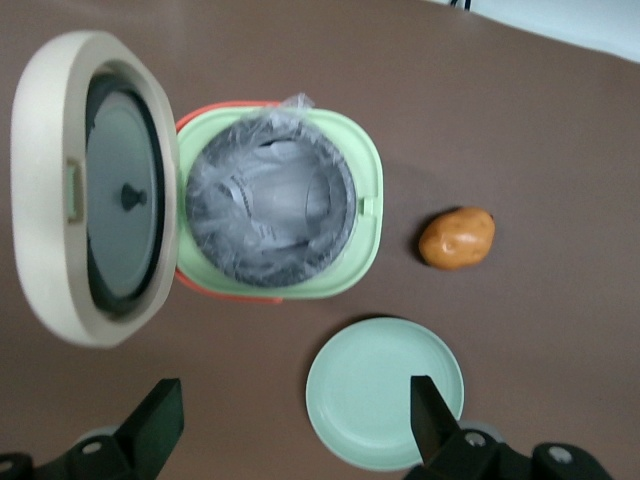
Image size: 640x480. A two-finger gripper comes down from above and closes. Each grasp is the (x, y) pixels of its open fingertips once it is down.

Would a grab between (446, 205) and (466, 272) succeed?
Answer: Yes

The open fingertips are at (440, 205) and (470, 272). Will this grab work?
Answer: Yes

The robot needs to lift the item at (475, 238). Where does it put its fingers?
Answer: [[444, 205], [467, 272]]

